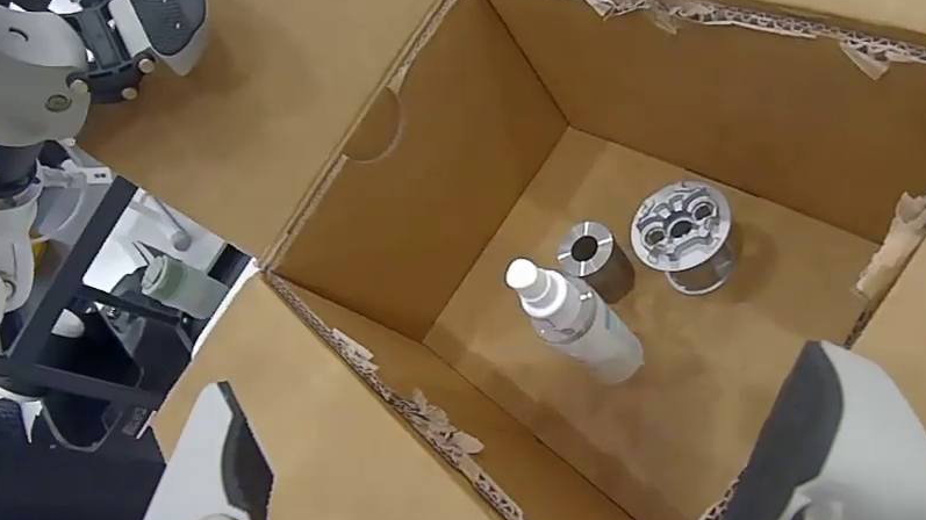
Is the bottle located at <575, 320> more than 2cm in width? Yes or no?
yes
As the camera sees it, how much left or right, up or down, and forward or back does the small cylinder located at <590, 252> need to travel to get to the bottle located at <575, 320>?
left: 1.6cm, down: 4.5cm and back: 7.8cm
